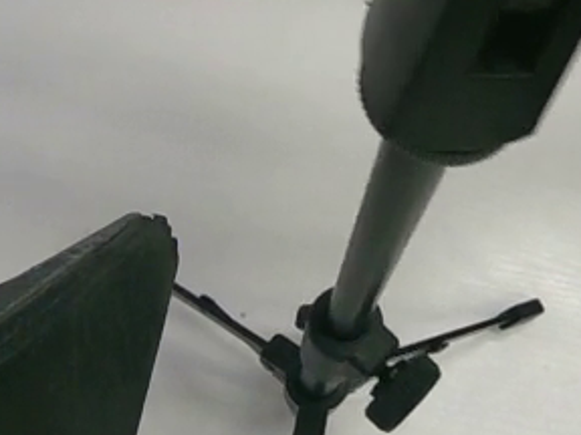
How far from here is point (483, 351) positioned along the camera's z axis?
14.11 inches

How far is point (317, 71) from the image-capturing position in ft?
1.326

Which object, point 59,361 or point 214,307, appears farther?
point 214,307

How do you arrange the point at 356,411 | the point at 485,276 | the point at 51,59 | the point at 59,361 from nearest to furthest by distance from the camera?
1. the point at 59,361
2. the point at 356,411
3. the point at 485,276
4. the point at 51,59

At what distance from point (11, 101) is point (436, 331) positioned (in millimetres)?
225

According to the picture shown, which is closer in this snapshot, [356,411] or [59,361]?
[59,361]

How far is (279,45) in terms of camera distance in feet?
1.342

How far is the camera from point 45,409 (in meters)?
0.106

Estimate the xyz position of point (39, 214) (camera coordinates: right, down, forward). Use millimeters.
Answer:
(-109, -2, 372)

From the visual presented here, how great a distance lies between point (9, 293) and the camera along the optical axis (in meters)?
0.110

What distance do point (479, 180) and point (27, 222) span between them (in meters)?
0.209

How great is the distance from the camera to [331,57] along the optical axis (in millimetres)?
407

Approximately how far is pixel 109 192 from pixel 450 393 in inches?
7.01

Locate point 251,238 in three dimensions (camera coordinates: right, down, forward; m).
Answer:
(-0.017, 0.009, 0.373)

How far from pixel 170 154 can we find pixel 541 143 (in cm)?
18.5

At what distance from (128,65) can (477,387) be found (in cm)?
22.7

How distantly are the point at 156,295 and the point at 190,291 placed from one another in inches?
8.25

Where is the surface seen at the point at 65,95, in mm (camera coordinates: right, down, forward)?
(-105, -59, 393)

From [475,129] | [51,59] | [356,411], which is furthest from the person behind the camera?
[51,59]

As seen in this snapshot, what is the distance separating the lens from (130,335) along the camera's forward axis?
0.441ft

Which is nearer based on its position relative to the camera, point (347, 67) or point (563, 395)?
point (563, 395)

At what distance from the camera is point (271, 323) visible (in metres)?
0.360

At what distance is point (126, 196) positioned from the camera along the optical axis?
1.237 ft
